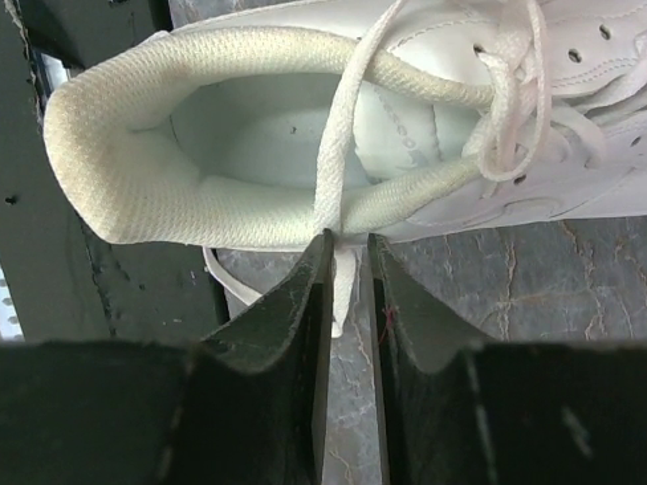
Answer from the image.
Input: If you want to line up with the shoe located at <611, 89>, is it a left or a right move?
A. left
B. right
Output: B. right
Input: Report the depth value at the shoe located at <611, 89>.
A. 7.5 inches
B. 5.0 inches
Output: B. 5.0 inches
